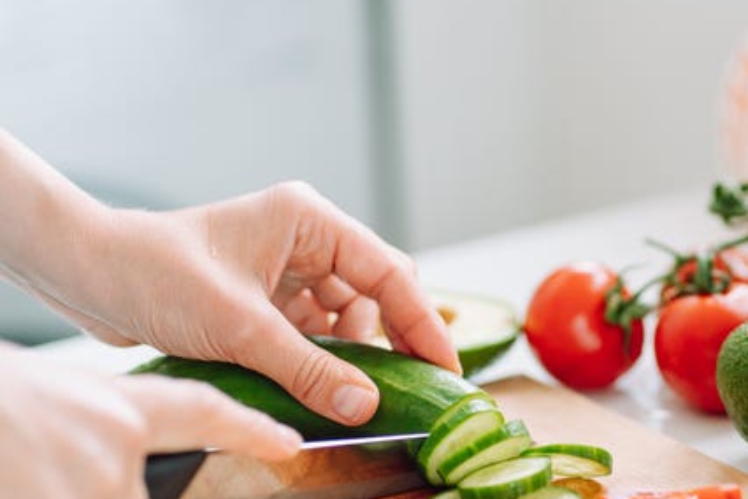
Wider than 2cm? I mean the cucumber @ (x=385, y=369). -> yes
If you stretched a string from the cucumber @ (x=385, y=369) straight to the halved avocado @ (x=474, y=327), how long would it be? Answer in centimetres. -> roughly 12.2cm
